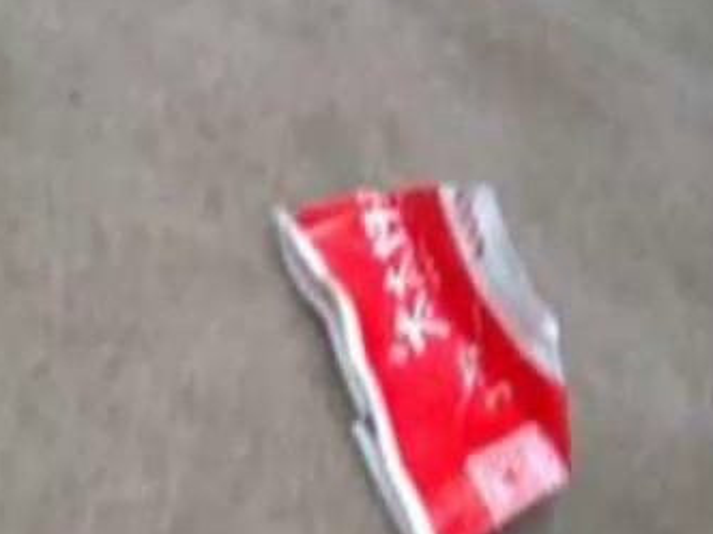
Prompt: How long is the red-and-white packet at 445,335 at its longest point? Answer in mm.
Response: Somewhere around 142 millimetres.

